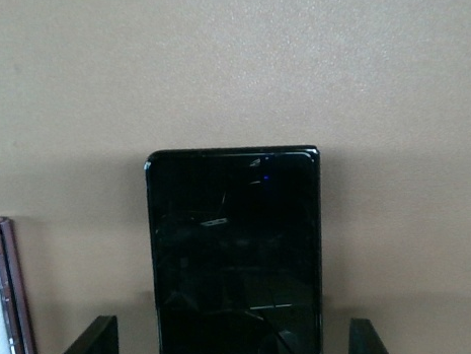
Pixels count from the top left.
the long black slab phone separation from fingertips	2.1 centimetres
